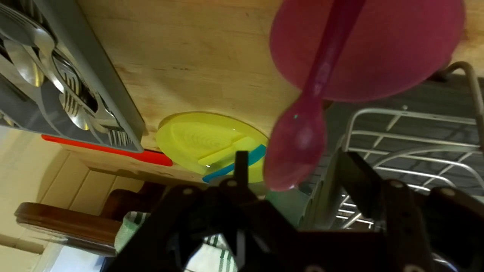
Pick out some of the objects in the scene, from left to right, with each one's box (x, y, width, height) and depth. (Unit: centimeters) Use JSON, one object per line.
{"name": "gray cutlery tray", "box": [0, 0, 145, 153], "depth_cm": 40.4}
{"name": "silver spoon", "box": [3, 40, 42, 47], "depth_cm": 31.8}
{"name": "red plastic utensil", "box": [42, 135, 131, 31], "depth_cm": 50.9}
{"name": "yellow plastic plate", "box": [156, 112, 112, 70], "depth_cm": 42.5}
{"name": "red plastic utensil", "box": [264, 0, 101, 191], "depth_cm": 14.4}
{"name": "red plastic utensil", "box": [270, 0, 195, 102], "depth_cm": 12.0}
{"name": "metal dish rack", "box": [301, 62, 183, 167], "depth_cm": 25.9}

